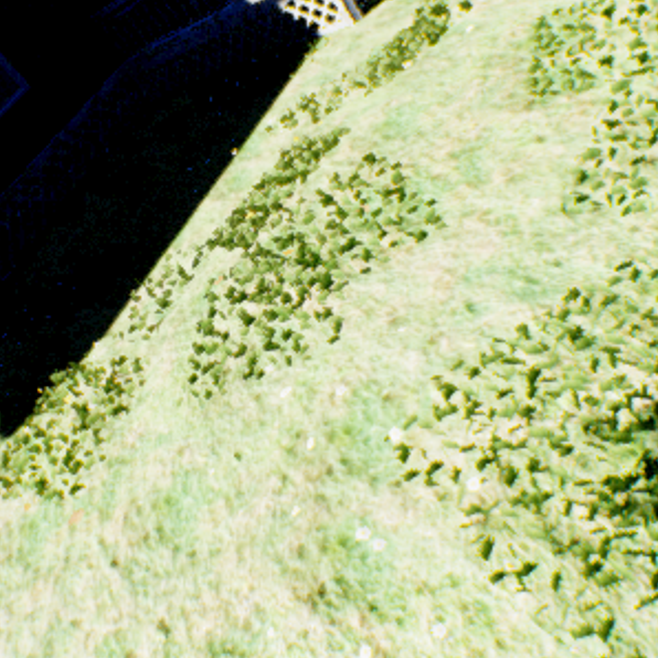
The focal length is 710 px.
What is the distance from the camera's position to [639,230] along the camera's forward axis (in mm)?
4429

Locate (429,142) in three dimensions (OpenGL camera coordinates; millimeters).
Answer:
(822, 1615, -6187)

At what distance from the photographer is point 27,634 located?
4762mm

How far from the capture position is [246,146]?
30.1 feet

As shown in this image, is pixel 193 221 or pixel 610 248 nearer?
pixel 610 248

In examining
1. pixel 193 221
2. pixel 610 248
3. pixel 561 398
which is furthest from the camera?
pixel 193 221

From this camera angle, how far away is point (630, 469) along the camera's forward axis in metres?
3.60

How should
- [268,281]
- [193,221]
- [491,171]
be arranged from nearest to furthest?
[491,171], [268,281], [193,221]

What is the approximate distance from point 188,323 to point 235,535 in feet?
8.15

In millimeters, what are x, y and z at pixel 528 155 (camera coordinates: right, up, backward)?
(1405, 1279, -5382)

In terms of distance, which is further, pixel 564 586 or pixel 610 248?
pixel 610 248

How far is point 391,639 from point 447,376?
1.50 metres

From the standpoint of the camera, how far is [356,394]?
185 inches

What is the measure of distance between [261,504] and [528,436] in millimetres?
1632

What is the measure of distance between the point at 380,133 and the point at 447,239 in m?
1.95

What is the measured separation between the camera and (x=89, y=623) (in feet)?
14.9

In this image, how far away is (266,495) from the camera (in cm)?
453

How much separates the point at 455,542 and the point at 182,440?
7.47ft

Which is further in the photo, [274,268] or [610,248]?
[274,268]

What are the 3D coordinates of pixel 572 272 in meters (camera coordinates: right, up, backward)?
(1.39, 0.35, -4.47)

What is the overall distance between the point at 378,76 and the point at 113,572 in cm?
594

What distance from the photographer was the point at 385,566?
12.7 ft

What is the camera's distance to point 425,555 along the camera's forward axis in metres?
3.81
